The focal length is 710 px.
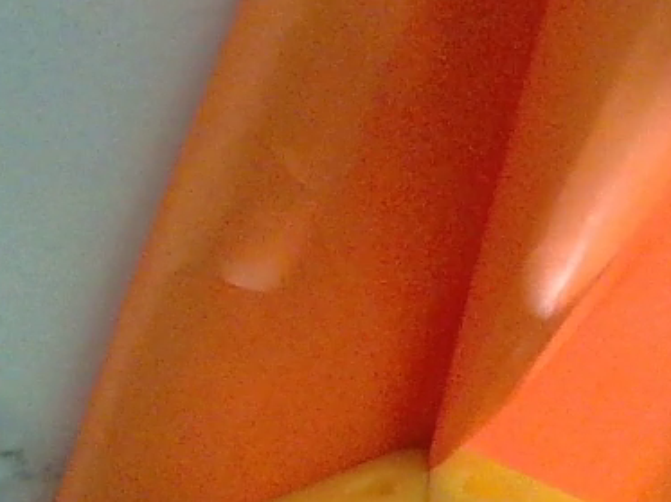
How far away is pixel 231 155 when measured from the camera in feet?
0.186

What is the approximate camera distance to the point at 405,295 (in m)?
0.076

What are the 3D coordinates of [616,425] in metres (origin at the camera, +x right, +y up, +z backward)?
(0.049, -0.030, -0.117)

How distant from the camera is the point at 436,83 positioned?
0.065m

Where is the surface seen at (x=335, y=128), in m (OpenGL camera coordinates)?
(0.000, 0.010, -0.061)

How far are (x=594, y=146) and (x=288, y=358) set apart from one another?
0.039 m

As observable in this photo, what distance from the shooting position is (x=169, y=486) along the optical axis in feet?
0.223

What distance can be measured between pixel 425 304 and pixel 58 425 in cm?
3.9

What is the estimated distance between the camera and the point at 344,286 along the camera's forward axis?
0.229 feet

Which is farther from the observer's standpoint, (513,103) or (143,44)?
(513,103)

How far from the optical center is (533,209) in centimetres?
7.7

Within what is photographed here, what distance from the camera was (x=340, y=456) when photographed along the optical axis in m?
0.081

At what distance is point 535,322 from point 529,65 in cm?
3.0

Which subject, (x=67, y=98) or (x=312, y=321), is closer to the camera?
(x=67, y=98)

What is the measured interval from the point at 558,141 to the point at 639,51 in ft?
0.041

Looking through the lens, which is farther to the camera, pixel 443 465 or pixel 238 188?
pixel 443 465

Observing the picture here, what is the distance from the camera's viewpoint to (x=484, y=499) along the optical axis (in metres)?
0.075

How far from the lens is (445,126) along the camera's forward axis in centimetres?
6.8

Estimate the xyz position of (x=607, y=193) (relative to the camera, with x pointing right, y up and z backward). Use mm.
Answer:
(31, 7, -77)

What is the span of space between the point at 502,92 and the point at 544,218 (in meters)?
0.015
